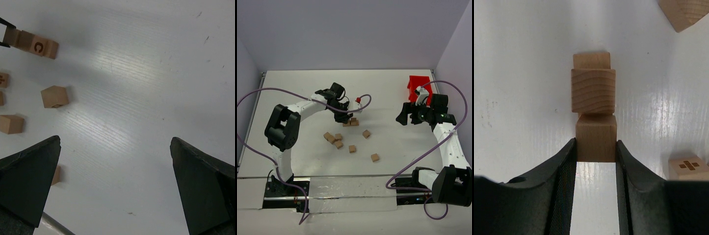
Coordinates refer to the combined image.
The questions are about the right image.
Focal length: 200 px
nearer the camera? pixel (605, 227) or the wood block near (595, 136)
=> pixel (605, 227)
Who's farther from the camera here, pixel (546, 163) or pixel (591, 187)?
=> pixel (591, 187)
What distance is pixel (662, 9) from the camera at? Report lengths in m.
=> 0.156 metres
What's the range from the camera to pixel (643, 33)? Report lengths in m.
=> 0.163 metres
